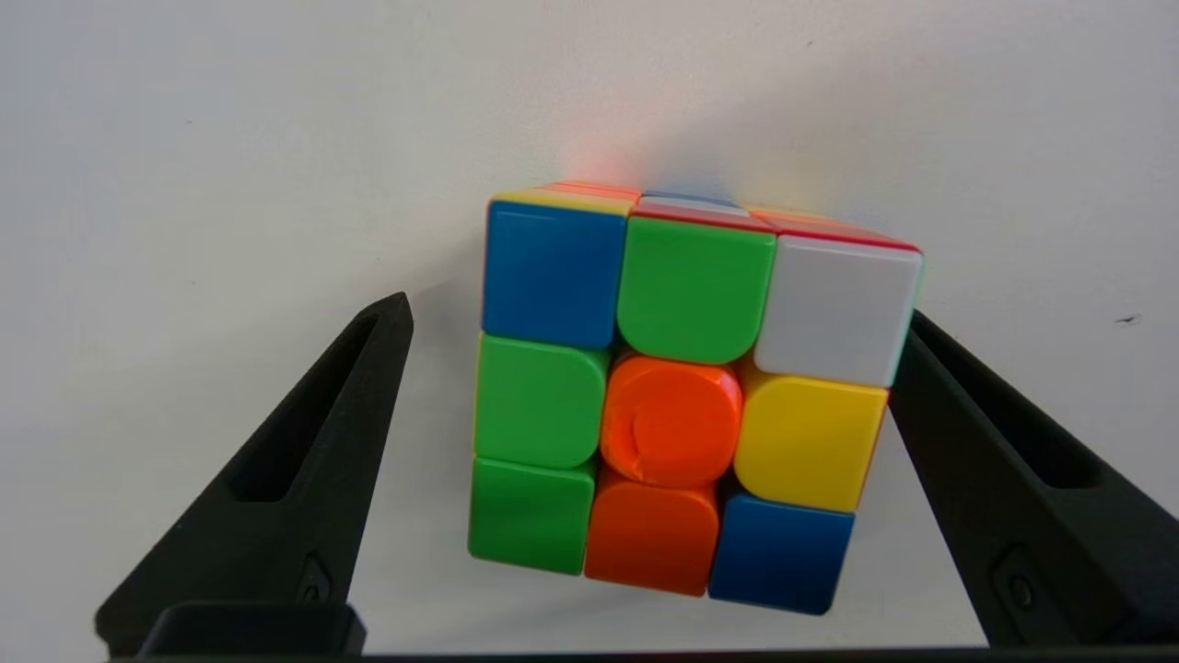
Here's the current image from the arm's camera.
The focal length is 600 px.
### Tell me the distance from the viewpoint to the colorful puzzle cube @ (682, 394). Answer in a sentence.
In camera coordinates, the colorful puzzle cube @ (682, 394) has a depth of 8.0 cm.

